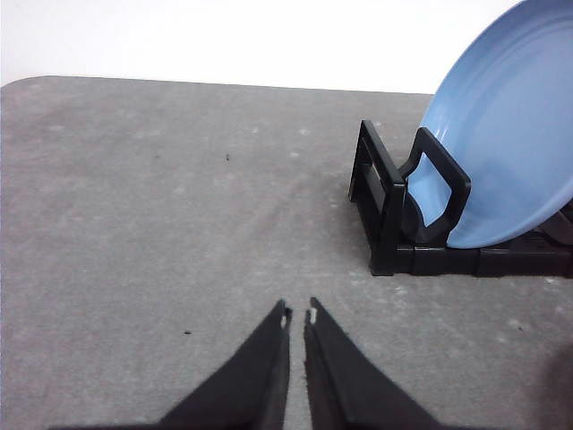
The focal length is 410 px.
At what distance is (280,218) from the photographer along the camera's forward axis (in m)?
0.369

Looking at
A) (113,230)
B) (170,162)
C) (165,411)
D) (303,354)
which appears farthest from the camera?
(170,162)

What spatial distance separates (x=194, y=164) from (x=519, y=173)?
313 millimetres

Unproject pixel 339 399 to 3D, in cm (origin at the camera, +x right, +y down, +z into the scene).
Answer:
(0.8, 3.4, 7.4)

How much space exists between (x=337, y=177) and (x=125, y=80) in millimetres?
448

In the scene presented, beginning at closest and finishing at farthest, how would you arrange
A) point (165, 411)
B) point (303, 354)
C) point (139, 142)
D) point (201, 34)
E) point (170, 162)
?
point (165, 411) → point (303, 354) → point (170, 162) → point (139, 142) → point (201, 34)

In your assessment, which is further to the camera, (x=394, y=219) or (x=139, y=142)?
(x=139, y=142)

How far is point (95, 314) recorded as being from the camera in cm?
26.1

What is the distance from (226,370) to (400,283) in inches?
9.50

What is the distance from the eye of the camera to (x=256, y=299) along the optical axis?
28.2cm

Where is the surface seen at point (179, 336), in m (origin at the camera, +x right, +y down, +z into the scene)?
(-0.073, 0.075, 0.252)

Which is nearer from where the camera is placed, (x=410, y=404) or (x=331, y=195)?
(x=410, y=404)

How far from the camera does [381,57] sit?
685 millimetres

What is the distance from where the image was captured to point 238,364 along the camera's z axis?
0.087 m

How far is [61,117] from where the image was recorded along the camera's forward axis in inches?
20.76

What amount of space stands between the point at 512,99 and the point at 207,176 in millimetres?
290

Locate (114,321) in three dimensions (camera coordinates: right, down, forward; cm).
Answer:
(-11.6, 6.7, 25.8)

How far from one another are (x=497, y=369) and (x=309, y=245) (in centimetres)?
15.9

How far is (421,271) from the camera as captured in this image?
1.029 feet

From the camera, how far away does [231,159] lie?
1.517 feet

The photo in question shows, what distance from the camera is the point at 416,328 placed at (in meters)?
0.271

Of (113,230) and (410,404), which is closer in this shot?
(410,404)

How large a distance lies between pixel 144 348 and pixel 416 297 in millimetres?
186
